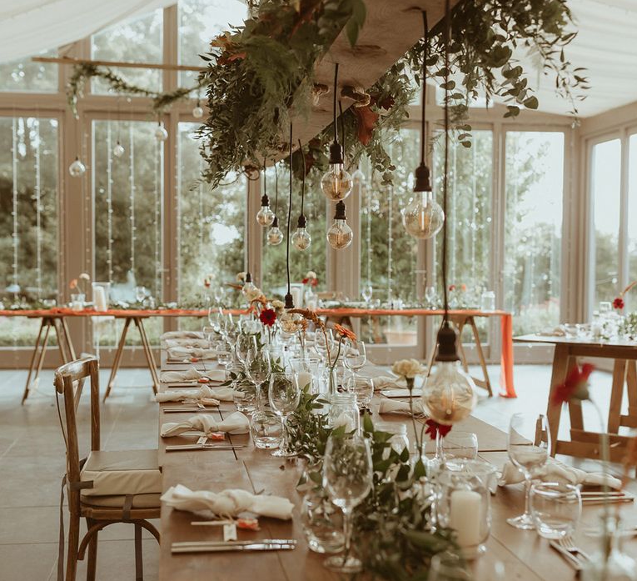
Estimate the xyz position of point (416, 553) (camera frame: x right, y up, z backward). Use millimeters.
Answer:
(178, -477, -1382)

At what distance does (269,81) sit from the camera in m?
2.30

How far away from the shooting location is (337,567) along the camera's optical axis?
148 centimetres

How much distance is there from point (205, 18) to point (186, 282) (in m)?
3.39

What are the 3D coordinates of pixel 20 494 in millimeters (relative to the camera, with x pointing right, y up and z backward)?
(-1781, -1219, -4560)

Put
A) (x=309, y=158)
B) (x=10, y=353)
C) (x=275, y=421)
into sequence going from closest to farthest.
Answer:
(x=275, y=421) → (x=309, y=158) → (x=10, y=353)

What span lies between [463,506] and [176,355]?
11.1 ft

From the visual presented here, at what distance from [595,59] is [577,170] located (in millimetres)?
2866

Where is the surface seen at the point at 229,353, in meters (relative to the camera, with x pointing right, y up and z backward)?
(-0.52, -0.36, -4.45)

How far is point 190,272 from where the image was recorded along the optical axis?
9720 mm

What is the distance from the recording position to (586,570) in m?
1.16

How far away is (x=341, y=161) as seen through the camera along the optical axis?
2717 mm

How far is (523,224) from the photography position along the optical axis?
1031 cm

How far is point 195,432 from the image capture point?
8.68 feet

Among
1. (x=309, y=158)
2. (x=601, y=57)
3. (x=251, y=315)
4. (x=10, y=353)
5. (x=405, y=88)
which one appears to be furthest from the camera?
(x=10, y=353)

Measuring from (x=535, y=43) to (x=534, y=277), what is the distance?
870 centimetres

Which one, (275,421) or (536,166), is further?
(536,166)

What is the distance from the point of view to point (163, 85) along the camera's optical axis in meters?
9.69

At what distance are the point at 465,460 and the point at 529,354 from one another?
28.2ft

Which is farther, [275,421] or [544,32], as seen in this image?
[275,421]

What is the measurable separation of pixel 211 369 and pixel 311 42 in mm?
2483

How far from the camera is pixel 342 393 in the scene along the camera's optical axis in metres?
2.94
